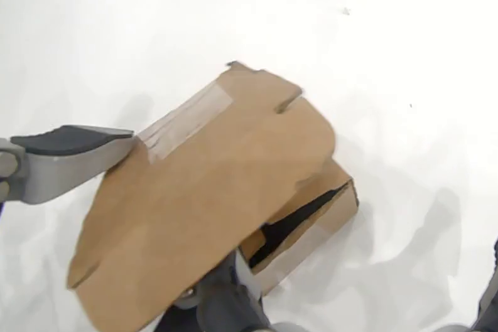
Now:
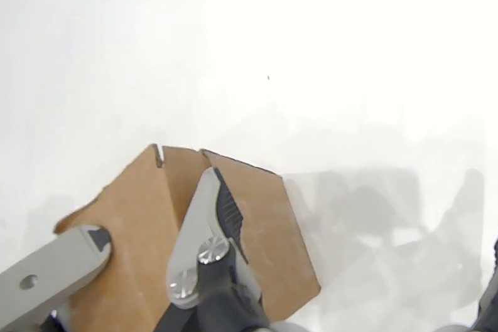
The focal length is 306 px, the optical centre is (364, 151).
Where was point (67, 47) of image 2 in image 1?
[170, 27]
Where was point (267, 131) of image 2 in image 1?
[414, 159]
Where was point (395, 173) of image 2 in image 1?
out of view
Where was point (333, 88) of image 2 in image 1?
[482, 129]
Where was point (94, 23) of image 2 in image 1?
[207, 9]
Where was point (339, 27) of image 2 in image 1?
[485, 72]
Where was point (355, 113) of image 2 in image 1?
out of view
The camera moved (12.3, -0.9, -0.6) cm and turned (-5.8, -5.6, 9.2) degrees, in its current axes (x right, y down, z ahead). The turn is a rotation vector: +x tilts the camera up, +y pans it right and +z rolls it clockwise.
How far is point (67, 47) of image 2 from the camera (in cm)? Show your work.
Match in image 1: (170, 27)
Lens distortion: too large to triangulate
Depth: about 26.8 cm
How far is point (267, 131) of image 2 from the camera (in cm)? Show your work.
Match in image 1: (414, 159)
Lens distortion: small
With the camera's turn undone = (414, 159) rotated by (5.8, 5.6, -9.2) degrees = (444, 117)
Disparity in x = 444 - 267 = 177 px
Pixels from centre = 444 - 364 = 80 px
Depth = (focal length * move right - pixels from centre * move ahead) / disparity = (306 * 12.3 - 80 * (-0.6)) / 177 = (3763.8 - (-48)) / 177 = 3811.8 / 177 = 21.5 cm
